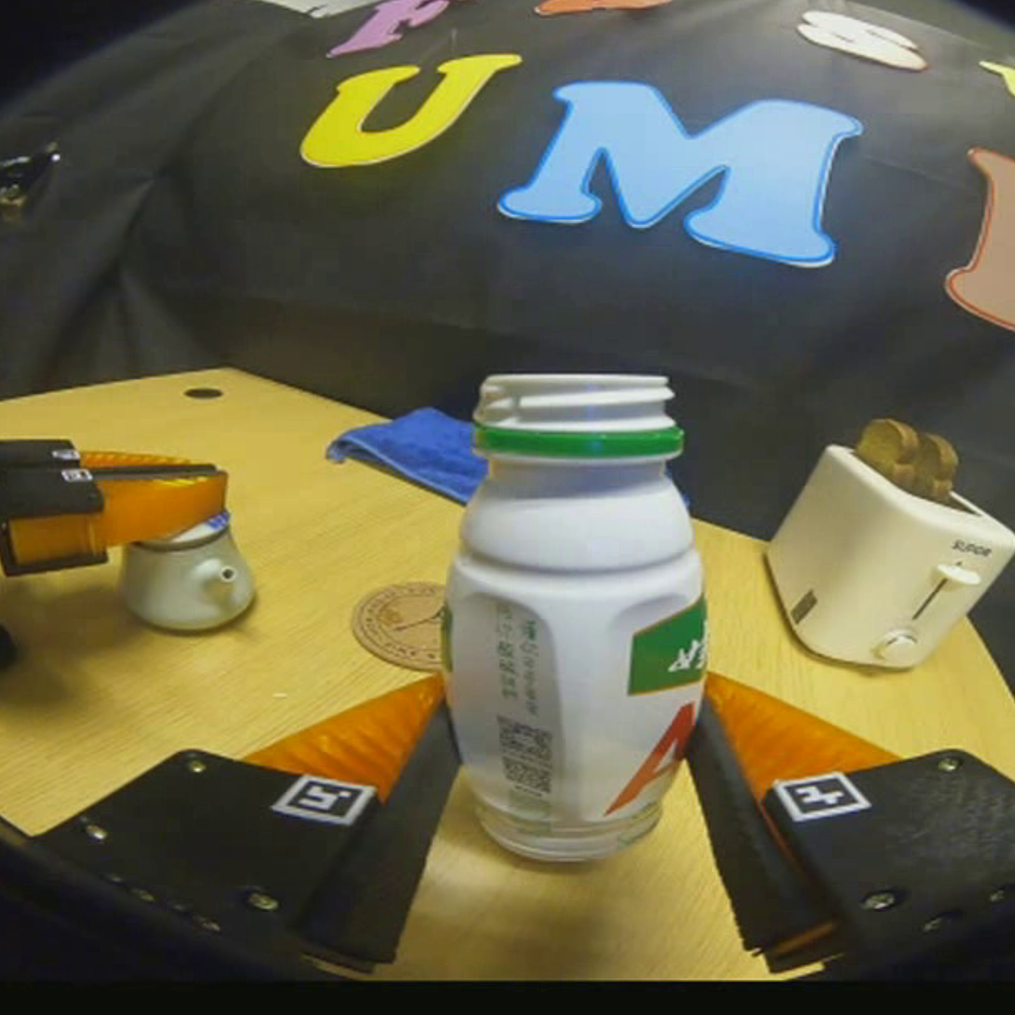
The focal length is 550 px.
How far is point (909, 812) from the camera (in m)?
0.06
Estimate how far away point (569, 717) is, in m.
0.10
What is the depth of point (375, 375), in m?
0.66
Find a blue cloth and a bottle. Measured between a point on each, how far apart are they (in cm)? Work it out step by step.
Blue cloth: at (385, 441), depth ≈ 50.2 cm
Bottle: at (576, 578), depth ≈ 9.4 cm
Difference in the image plane ≈ 19.3 cm
Depth difference = 50.2 - 9.4 = 40.8 cm
Total distance = √(difference in the image plane² + depth difference²) = √(19.3² + 40.8²) = 45.1 cm
